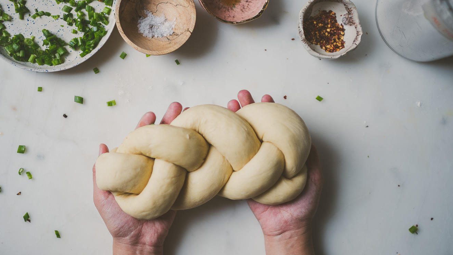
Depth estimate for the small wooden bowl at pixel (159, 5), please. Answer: 52cm
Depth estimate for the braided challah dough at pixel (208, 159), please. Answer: 42cm
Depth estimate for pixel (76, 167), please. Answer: 53cm
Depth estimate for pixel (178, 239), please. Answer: 53cm
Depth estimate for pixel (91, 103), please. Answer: 53cm
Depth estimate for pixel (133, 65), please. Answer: 53cm
